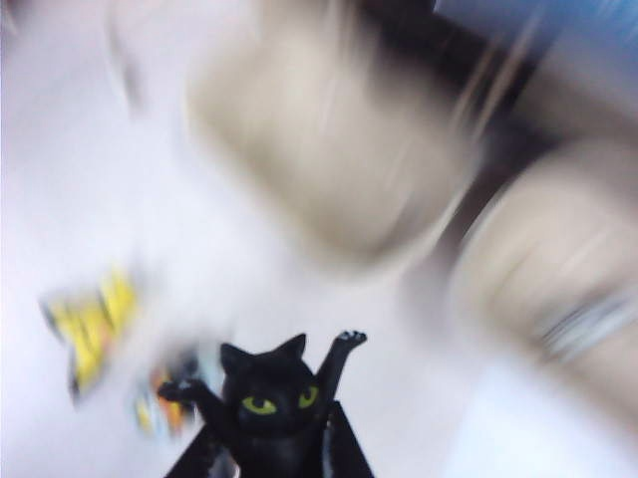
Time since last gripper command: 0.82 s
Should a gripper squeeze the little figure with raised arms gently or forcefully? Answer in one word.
Gently
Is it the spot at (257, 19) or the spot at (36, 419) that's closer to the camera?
spot at (36, 419)
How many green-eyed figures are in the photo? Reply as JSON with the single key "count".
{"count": 1}
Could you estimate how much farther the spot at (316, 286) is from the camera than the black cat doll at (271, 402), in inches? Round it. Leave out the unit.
9
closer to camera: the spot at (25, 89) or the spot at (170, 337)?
spot at (170, 337)
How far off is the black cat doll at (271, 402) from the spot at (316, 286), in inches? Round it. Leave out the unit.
9
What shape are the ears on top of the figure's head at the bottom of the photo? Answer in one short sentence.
The ears are pointed, like small triangles.
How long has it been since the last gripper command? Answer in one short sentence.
It has been 0.82 s since the last gripper command.
